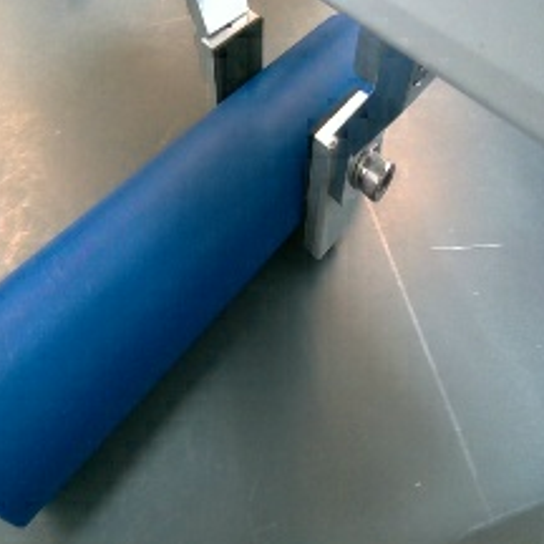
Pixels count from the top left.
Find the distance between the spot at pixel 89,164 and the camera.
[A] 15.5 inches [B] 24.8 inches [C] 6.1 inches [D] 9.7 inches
C

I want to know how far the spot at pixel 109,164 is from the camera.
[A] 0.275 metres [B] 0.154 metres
B

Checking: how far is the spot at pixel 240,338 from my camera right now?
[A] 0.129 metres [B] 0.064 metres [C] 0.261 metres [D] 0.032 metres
A

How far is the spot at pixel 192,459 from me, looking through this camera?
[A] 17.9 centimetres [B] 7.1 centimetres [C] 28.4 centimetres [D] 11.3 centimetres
D

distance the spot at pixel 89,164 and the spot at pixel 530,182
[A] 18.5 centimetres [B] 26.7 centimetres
A

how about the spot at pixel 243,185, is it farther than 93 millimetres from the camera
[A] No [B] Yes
B

